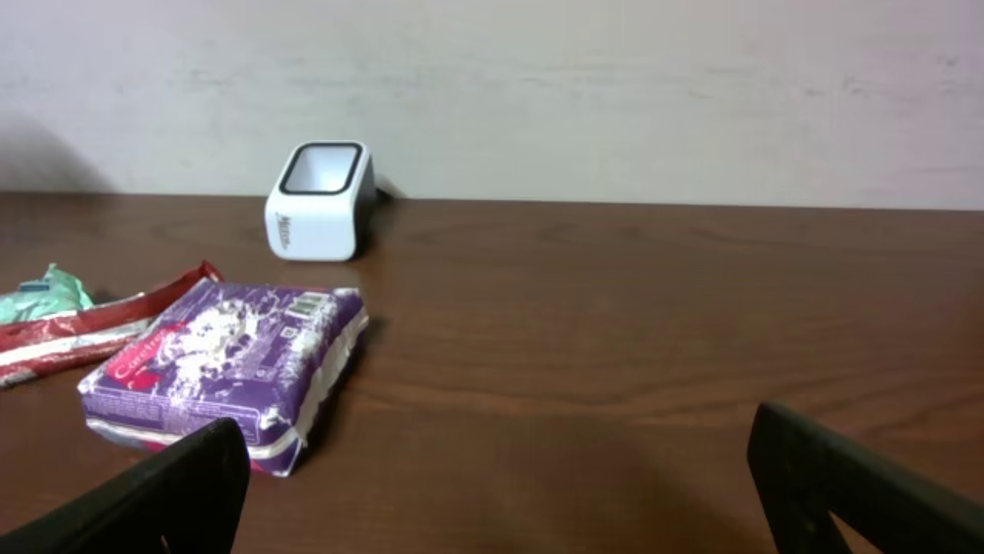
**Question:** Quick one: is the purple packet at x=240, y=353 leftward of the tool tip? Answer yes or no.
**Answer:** Yes.

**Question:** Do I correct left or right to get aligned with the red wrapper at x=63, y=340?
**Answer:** Left.

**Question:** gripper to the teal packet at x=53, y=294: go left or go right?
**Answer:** Left.

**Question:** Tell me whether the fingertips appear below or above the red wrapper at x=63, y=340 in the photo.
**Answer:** Below.

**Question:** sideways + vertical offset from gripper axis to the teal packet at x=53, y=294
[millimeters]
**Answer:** Left by 332 mm, down by 98 mm.

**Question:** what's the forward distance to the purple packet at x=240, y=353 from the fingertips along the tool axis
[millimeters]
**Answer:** 167 mm.

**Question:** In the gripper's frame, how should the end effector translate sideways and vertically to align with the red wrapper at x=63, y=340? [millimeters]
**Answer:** Left by 304 mm, down by 118 mm.

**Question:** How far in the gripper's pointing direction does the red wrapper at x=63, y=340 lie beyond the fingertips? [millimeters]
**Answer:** 227 mm.

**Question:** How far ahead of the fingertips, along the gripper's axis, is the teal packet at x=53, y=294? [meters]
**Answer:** 0.261 m.

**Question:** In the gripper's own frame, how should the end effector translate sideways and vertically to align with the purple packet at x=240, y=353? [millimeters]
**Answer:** Left by 142 mm, down by 87 mm.

